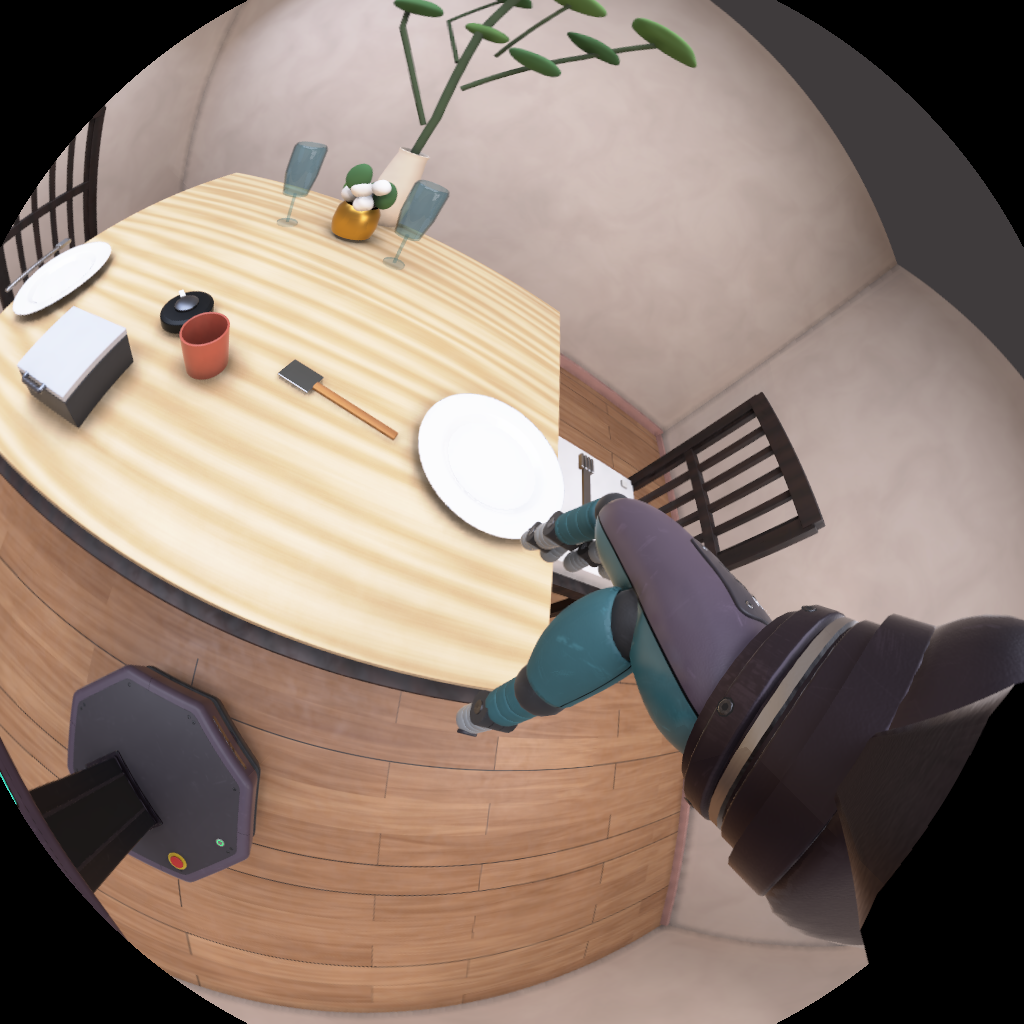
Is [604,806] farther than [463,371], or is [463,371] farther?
[604,806]

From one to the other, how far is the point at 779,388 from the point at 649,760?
2.46m

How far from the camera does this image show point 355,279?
0.51 m

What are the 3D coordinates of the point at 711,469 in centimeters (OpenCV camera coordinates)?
(143.0, -30.5, 219.6)

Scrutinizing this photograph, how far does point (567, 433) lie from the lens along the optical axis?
6.581 ft

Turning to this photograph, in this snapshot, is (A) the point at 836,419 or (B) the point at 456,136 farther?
(A) the point at 836,419

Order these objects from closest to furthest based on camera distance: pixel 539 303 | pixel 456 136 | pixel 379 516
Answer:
1. pixel 379 516
2. pixel 539 303
3. pixel 456 136

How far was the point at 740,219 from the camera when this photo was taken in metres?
1.20

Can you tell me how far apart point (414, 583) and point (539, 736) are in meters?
1.09

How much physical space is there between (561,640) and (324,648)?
0.28m

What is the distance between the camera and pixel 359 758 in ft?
2.53

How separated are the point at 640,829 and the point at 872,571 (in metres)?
1.69

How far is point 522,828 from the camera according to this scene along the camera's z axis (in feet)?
2.93

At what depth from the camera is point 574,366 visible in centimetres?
232.8

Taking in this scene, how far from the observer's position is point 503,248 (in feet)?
5.49

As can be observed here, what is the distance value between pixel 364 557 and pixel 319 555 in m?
0.05

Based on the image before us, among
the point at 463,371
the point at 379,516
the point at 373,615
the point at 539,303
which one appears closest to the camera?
the point at 373,615

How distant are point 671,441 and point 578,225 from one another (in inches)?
72.22

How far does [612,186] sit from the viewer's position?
1.25 m

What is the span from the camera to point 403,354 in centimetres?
49.5

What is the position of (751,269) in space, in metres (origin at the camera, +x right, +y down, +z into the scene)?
(1.516, -1.535, 1.443)

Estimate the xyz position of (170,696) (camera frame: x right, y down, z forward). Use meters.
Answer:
(-0.728, 0.393, 0.403)

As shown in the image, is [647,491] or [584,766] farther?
[647,491]
